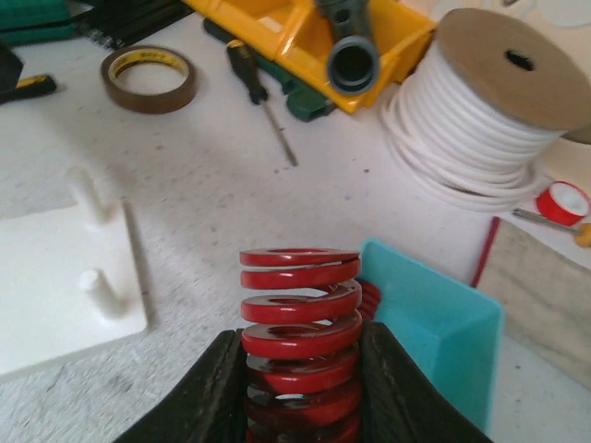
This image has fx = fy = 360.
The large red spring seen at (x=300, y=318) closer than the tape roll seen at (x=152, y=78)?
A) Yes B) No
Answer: A
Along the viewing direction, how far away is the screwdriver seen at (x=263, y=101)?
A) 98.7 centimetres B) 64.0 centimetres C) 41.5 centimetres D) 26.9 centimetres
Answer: C
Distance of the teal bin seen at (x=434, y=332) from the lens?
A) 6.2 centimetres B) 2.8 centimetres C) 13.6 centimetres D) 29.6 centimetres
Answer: D
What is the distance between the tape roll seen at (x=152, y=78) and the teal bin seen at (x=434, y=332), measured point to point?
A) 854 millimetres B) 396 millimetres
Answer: B
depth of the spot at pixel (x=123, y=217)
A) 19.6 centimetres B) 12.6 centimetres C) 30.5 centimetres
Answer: C
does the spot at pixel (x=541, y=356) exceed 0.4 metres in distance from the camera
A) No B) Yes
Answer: A
